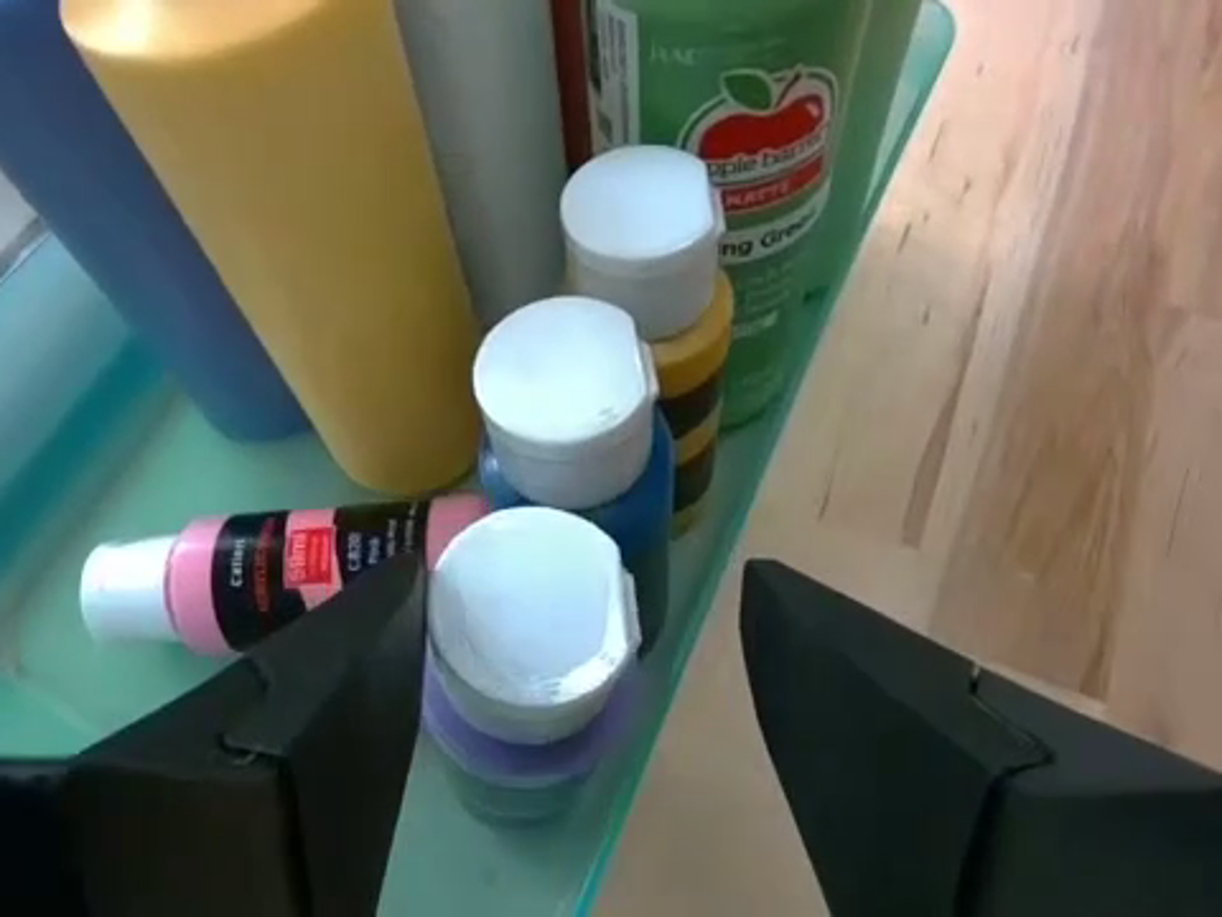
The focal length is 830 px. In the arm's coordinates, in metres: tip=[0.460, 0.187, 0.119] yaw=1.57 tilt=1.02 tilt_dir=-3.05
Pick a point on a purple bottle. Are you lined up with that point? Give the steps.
Purple bottle: at (523, 668)
Going straight down, the gripper lands at: (590, 609)
Error right in the picture: about -0.008 m
Error up in the picture: about -0.010 m
Picture right, in the arm's axes = (cos(yaw), sin(yaw)) = (cos(1.57), sin(1.57)) = (0.001, 1.000)
Picture up, in the arm's axes = (-sin(yaw), cos(yaw)) = (-1.000, 0.001)
Move = error right * picture right + error up * picture up = -0.008 * (0.001, 1.000) + (-0.010) * (-1.000, 0.001) = (0.010, -0.008) m
New position = tip + move = (0.460, 0.187) + (0.010, -0.008) = (0.470, 0.179) m
Length of the move = sqrt(0.010^2 + (-0.008)^2) = 0.013 m
Lined up (within 0.02 m)? 0.013 < 0.02, so yes
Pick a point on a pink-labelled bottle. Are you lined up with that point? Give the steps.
Pink-labelled bottle: at (268, 556)
Going straight down, the gripper lands at: (590, 609)
Error right in the picture: about -0.072 m
Error up in the picture: about 0.044 m
Picture right, in the arm's axes = (cos(yaw), sin(yaw)) = (cos(1.57), sin(1.57)) = (0.001, 1.000)
Picture up, in the arm's axes = (-sin(yaw), cos(yaw)) = (-1.000, 0.001)
Move = error right * picture right + error up * picture up = -0.072 * (0.001, 1.000) + 0.044 * (-1.000, 0.001) = (-0.044, -0.072) m
New position = tip + move = (0.460, 0.187) + (-0.044, -0.072) = (0.416, 0.115) m
Length of the move = sqrt((-0.044)^2 + (-0.072)^2) = 0.084 m
Lined up (within 0.02 m)? 0.084 >= 0.02, so no
